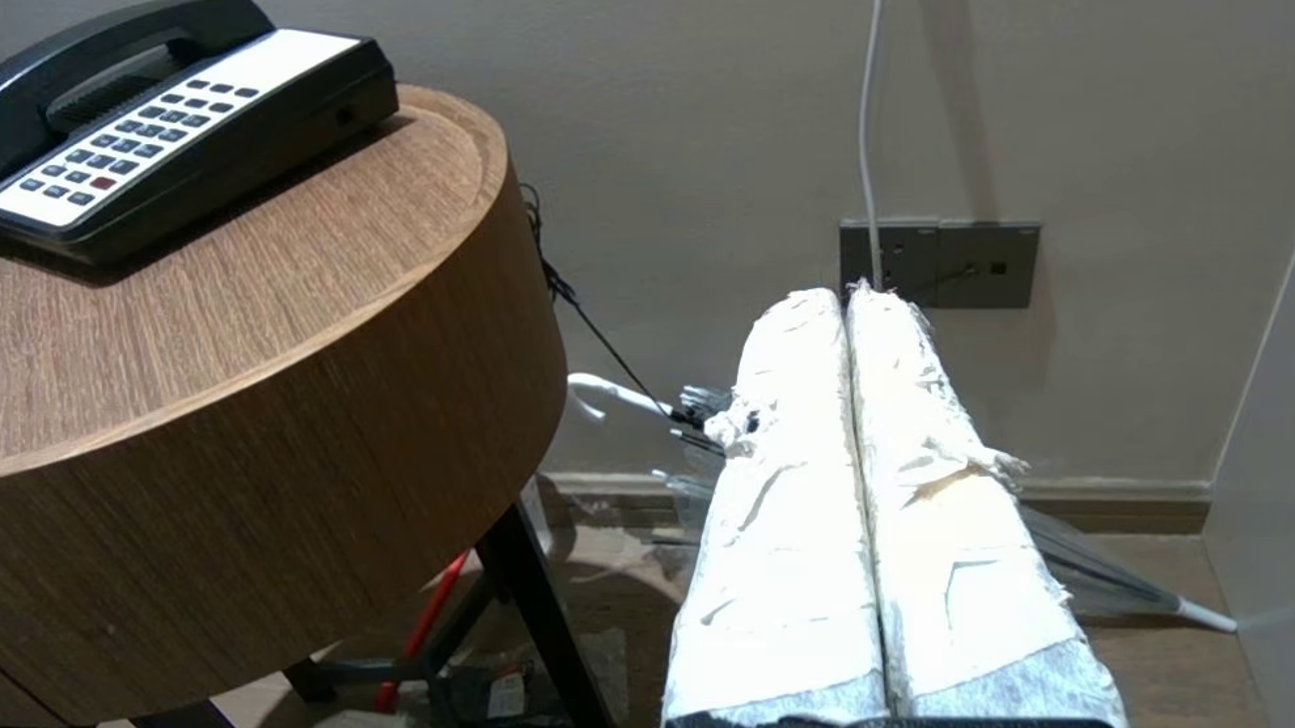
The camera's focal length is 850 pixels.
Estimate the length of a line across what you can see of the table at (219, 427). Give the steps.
Physical span ~ 21.7 cm
Edges: (152, 263), (311, 651)
Span in the image = sqrt((311 - 152)**2 + (651 - 263)**2) = 419 px
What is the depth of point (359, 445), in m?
0.386
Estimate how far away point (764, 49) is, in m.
0.646
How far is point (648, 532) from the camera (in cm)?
107.3
